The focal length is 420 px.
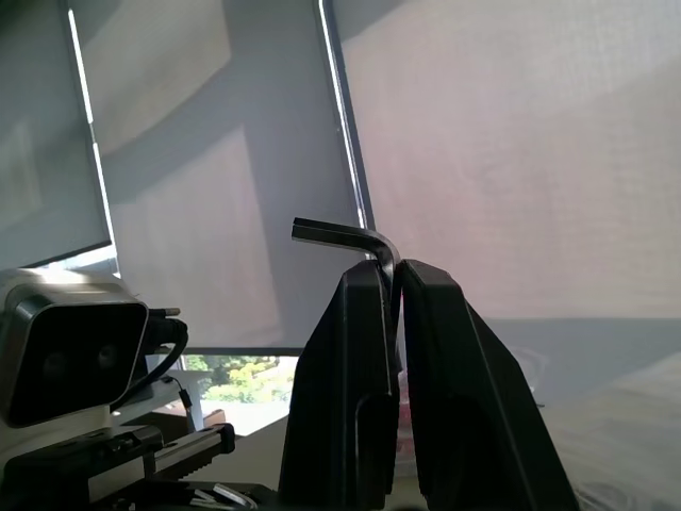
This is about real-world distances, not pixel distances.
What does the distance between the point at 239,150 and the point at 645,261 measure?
861 millimetres

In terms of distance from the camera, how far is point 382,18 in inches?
29.89

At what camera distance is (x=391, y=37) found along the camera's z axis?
0.754 m

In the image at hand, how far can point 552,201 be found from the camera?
0.639 meters

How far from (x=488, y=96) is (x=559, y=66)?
10.6cm

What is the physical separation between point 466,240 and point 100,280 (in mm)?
678

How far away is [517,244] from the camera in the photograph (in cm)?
70.1

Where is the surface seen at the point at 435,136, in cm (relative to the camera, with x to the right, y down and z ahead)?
(17.7, -21.0, 74.1)

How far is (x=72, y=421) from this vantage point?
0.480 feet

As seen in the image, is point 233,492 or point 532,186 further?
point 532,186

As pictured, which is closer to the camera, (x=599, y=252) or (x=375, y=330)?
(x=375, y=330)

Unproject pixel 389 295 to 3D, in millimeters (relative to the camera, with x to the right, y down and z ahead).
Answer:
(12, 9, 93)

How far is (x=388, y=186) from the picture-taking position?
31.93 inches

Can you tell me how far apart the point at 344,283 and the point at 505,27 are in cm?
71.3

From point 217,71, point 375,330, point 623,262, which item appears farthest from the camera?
point 217,71

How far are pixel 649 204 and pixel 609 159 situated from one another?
8.1 cm

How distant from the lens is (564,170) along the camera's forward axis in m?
0.622

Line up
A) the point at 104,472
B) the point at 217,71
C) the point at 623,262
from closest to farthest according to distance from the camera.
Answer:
the point at 104,472 < the point at 623,262 < the point at 217,71

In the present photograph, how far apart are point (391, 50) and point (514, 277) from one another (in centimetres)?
46.0

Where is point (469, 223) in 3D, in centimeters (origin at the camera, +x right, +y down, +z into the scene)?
(23.7, -5.7, 74.1)

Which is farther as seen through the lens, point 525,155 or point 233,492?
point 525,155

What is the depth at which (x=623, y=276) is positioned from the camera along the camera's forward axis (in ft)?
2.035

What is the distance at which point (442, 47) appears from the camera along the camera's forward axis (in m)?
0.708
